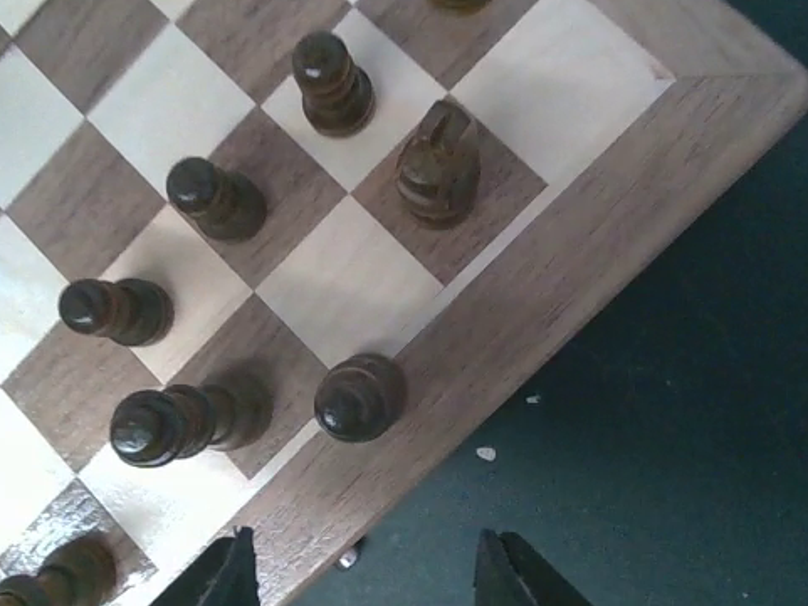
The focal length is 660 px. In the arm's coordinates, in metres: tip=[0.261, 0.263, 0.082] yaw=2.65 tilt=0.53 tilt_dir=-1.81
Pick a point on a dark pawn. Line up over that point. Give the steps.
Dark pawn: at (338, 89)
Spot straight below the gripper: (397, 504)
Gap right in the picture ≈ -0.009 m
Gap up in the picture ≈ 0.083 m
Picture right, in the arm's axes = (cos(yaw), sin(yaw)) = (cos(2.65), sin(2.65)) = (-0.882, 0.472)
Picture up, in the arm's axes = (-sin(yaw), cos(yaw)) = (-0.472, -0.882)
Move = gap right × picture right + gap up × picture up = -0.009 × (-0.882, 0.472) + 0.083 × (-0.472, -0.882) = (-0.031, -0.077) m
New position = tip + move = (0.261, 0.263) + (-0.031, -0.077) = (0.230, 0.186) m
Length of the move = √((-0.031)² + (-0.077)²) = 0.083 m
Lined up to begin with (within 0.02 m)? 0.083 ≥ 0.02, so no
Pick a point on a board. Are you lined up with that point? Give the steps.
Board: at (5, 128)
Spot straight below the gripper: (397, 504)
Gap right in the picture ≈ -0.095 m
Gap up in the picture ≈ 0.089 m
Picture right, in the arm's axes = (cos(yaw), sin(yaw)) = (cos(2.65), sin(2.65)) = (-0.882, 0.472)
Picture up, in the arm's axes = (-sin(yaw), cos(yaw)) = (-0.472, -0.882)
Move = gap right × picture right + gap up × picture up = -0.095 × (-0.882, 0.472) + 0.089 × (-0.472, -0.882) = (0.042, -0.123) m
New position = tip + move = (0.261, 0.263) + (0.042, -0.123) = (0.303, 0.140) m
Length of the move = √(0.042² + (-0.123)²) = 0.130 m
Lined up (within 0.02 m)? 0.130 ≥ 0.02, so no
